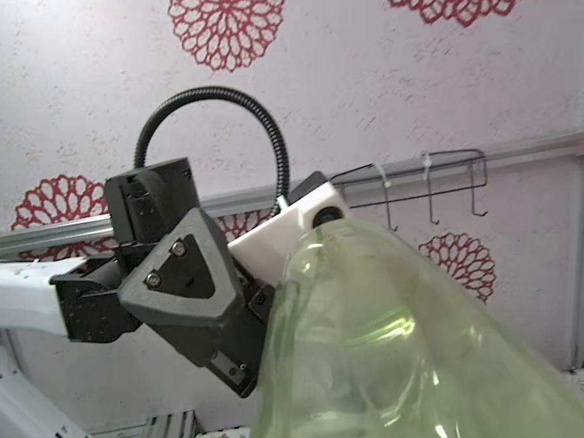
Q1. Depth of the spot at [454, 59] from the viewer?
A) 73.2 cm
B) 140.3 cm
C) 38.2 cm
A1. A

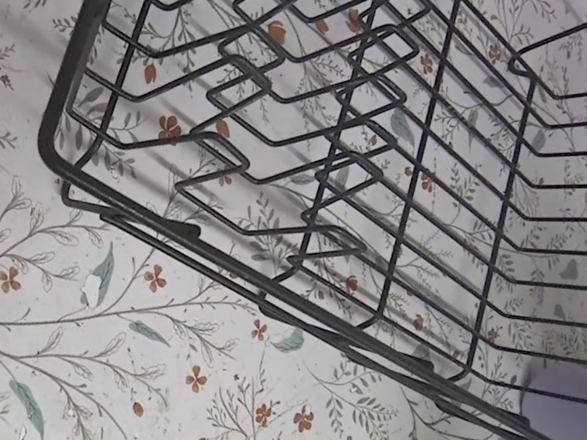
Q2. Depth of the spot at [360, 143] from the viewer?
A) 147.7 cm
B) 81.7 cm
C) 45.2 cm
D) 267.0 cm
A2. C

